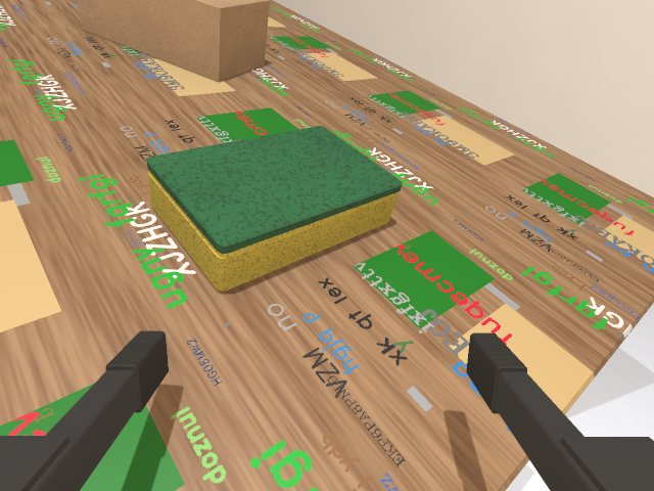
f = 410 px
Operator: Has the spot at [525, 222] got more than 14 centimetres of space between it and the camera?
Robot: yes
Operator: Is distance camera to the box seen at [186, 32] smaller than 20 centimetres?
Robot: no
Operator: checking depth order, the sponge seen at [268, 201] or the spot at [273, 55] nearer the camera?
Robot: the sponge seen at [268, 201]
